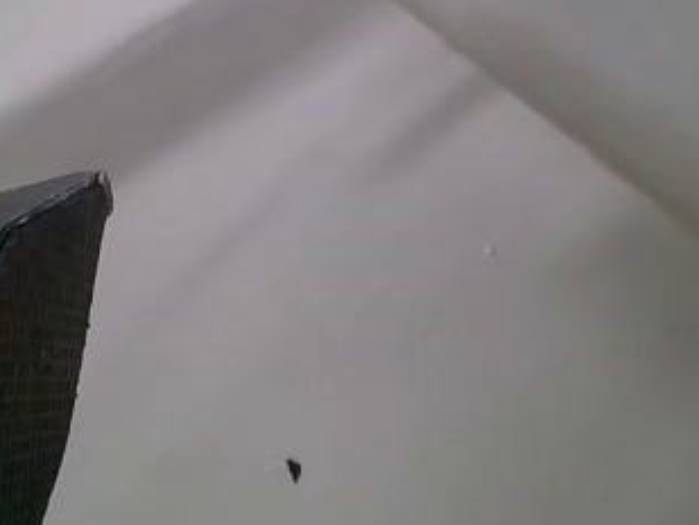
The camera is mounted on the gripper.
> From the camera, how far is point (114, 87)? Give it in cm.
The camera is 32.4 centimeters from point (114, 87).
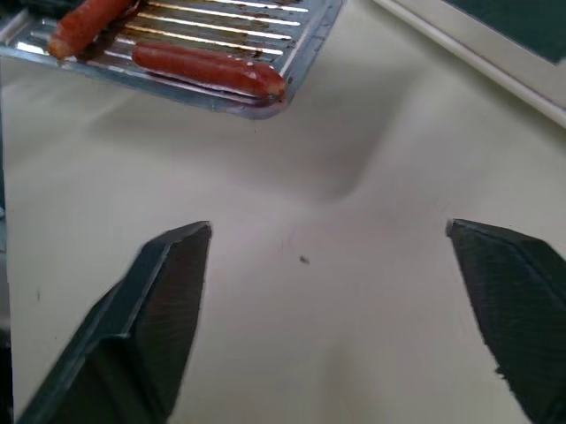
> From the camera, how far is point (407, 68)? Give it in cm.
The camera is 26.3 centimeters from point (407, 68).
